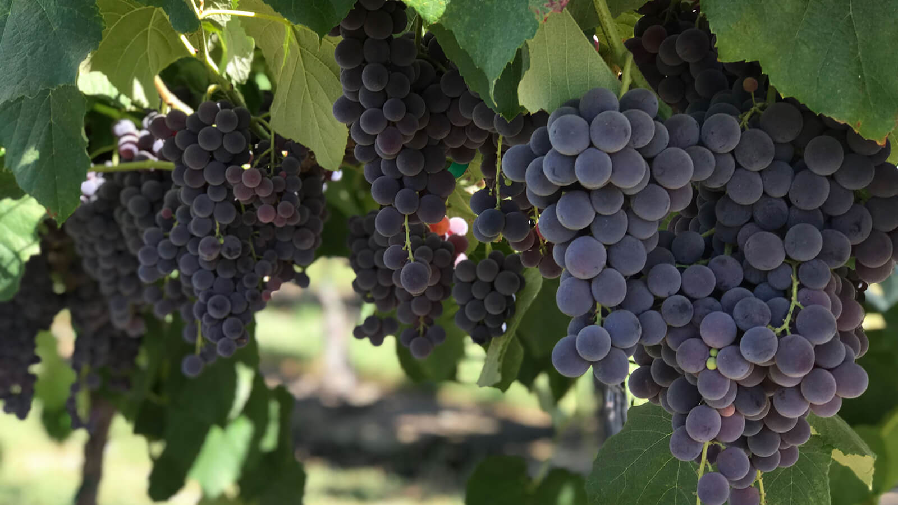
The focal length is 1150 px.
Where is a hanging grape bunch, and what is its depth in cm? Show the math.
Pixel: (232, 223)
Edge pixels: (221, 355), (242, 110)
Apparent size = √((242 - 221)² + (355 - 110)²) = 246 px
Actual size ≈ 15.9 cm
Depth = focal length × actual size / apparent size = 1150 × 15.9 / 246 = 74.3 cm
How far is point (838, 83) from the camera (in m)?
0.520
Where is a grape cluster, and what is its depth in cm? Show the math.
Pixel: (601, 212)
Edge pixels: (594, 371), (607, 91)
Apparent size = √((607 - 594)² + (371 - 91)²) = 280 px
Actual size ≈ 12.4 cm
Depth = focal length × actual size / apparent size = 1150 × 12.4 / 280 = 50.9 cm
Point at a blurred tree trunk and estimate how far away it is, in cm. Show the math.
Pixel: (335, 340)
Edge pixels: (328, 264), (340, 396)
Apparent size = √((340 - 328)² + (396 - 264)²) = 133 px
Actual size ≈ 54.4 cm
Depth = focal length × actual size / apparent size = 1150 × 54.4 / 133 = 470.4 cm
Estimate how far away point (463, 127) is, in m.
0.606
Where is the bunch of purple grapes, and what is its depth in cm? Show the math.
Pixel: (719, 270)
Edge pixels: (630, 93), (806, 439)
Apparent size = √((806 - 630)² + (439 - 93)²) = 388 px
Actual size ≈ 17.6 cm
Depth = focal length × actual size / apparent size = 1150 × 17.6 / 388 = 52.2 cm
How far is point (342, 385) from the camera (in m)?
4.613
